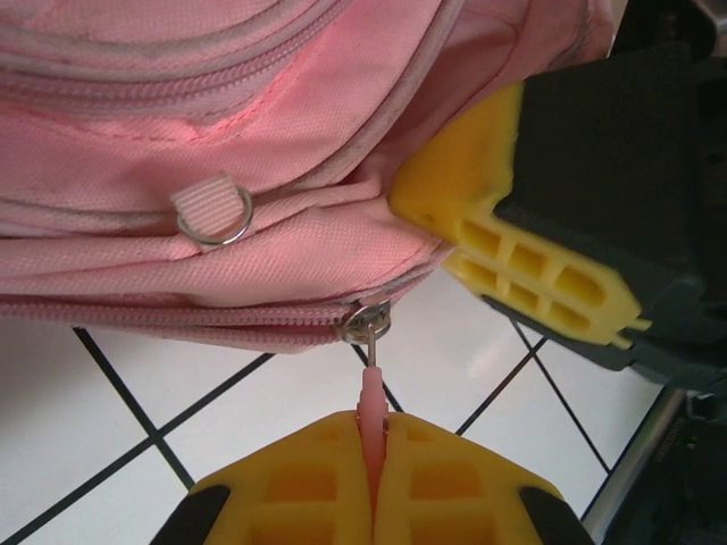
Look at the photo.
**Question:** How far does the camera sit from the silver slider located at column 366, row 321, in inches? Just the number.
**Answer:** 4.1

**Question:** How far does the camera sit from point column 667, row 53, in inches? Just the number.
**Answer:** 3.6

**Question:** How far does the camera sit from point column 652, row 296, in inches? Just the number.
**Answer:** 3.2

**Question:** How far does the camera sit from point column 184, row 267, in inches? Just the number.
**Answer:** 3.6

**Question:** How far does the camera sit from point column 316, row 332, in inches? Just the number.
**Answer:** 4.2

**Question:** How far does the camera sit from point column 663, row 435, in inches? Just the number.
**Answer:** 12.7

